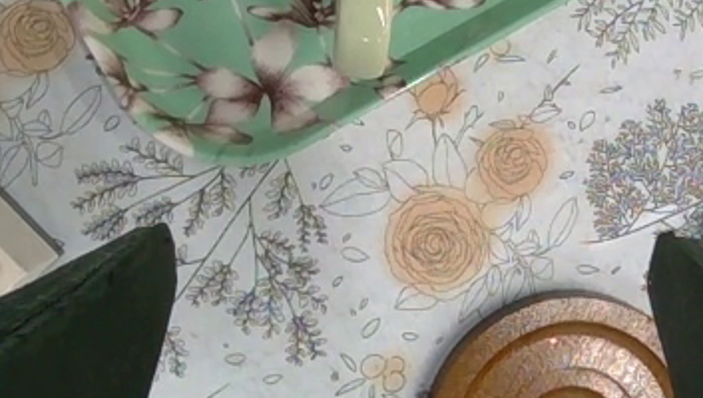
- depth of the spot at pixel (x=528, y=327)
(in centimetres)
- 31.3cm
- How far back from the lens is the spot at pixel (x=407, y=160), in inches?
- 12.5in
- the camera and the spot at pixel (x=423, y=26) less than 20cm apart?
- no
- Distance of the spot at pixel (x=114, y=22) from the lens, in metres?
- 0.299m
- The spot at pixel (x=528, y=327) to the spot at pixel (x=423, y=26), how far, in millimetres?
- 117mm
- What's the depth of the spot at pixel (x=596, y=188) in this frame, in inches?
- 12.7in
